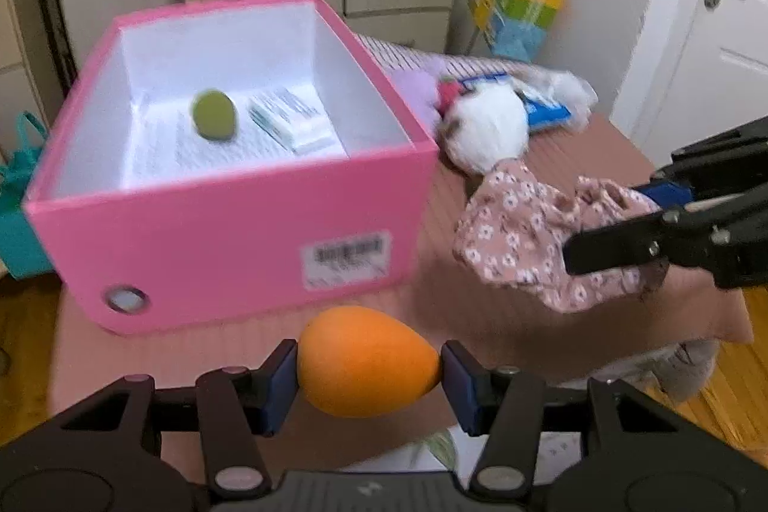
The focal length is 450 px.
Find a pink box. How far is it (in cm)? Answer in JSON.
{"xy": [160, 225], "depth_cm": 19.6}
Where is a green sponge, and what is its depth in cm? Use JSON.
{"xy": [213, 112], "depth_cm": 37.8}
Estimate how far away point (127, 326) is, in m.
0.241
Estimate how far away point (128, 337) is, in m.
0.250
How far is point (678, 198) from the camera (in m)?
0.179
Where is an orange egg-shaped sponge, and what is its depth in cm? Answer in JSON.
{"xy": [363, 363], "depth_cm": 13.3}
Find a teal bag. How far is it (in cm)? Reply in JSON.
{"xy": [4, 223], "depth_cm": 72.0}
